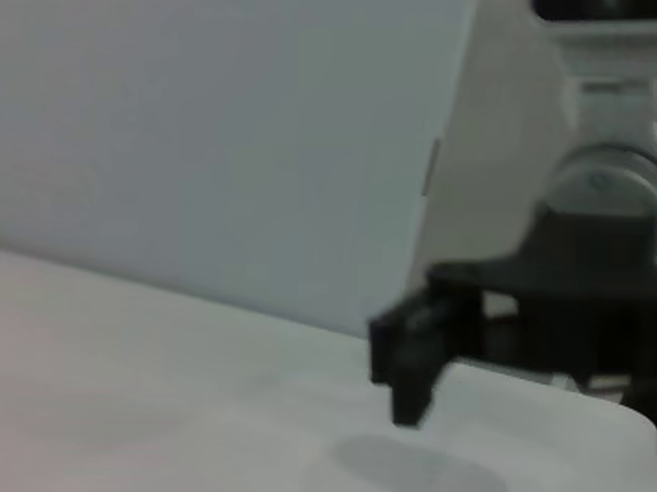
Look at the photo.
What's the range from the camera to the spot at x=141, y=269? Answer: The spot at x=141, y=269 appears at a camera distance of 84.6 cm.
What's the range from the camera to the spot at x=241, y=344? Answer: The spot at x=241, y=344 appears at a camera distance of 76.7 cm.
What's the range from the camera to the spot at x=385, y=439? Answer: The spot at x=385, y=439 appears at a camera distance of 66.9 cm.
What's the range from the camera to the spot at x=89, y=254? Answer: The spot at x=89, y=254 appears at a camera distance of 84.7 cm.
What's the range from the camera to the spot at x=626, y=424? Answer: The spot at x=626, y=424 appears at a camera distance of 78.4 cm.
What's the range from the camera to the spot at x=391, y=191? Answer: The spot at x=391, y=191 appears at a camera distance of 82.1 cm.
